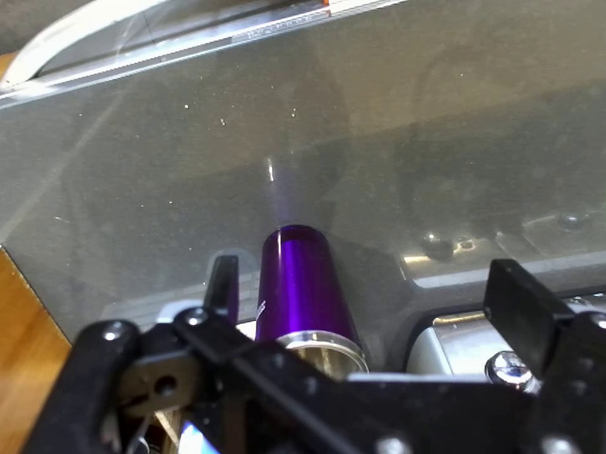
[request] Does the gap between the lens and pixel 38,120 exceed 6.2 in? Answer yes or no.
[reply] Yes
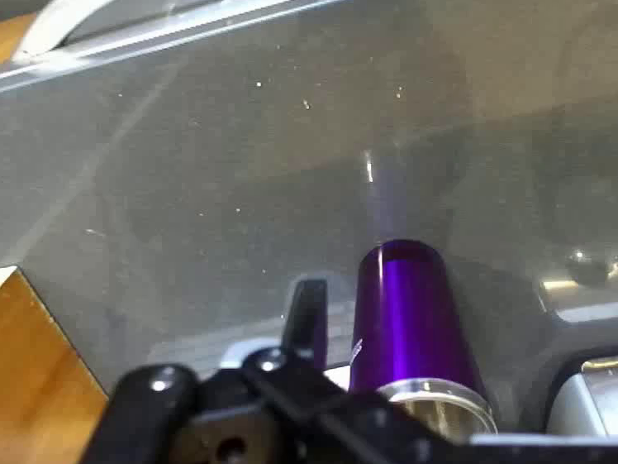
[request] Does the gap between the lens and pixel 240,34 exceed 30 in? Answer yes or no.
[reply] No
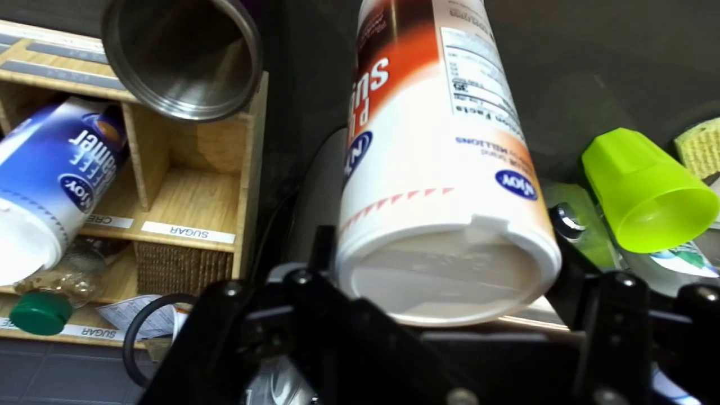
[request] Does the gap between the lens and pixel 637,70 exceed 32 in? Answer yes or no.
[reply] No
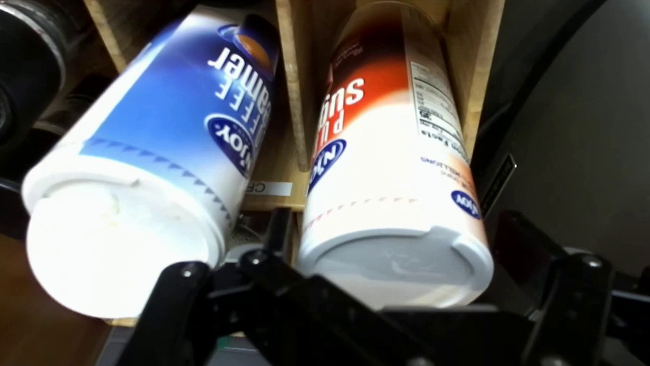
[request] Does the gap between the lens and pixel 429,190 exceed 4 in? Answer yes or no.
[reply] Yes
